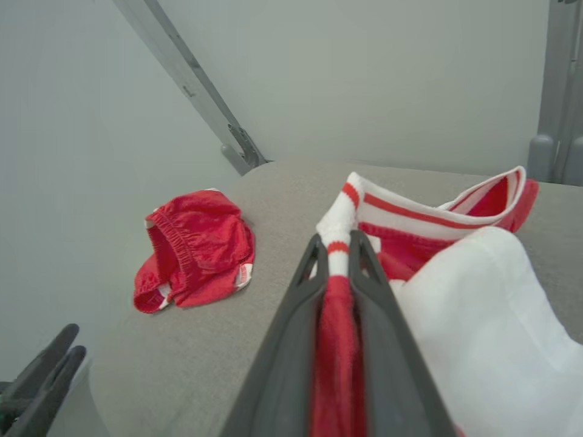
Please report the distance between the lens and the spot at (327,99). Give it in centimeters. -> About 77.3 centimeters
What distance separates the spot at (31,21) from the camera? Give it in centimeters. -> About 68.1 centimeters
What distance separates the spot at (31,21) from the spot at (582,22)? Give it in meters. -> About 1.039 meters
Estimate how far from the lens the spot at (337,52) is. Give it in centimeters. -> About 65.3 centimeters
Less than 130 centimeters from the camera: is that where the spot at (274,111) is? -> Yep
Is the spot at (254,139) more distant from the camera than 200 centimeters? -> Nope
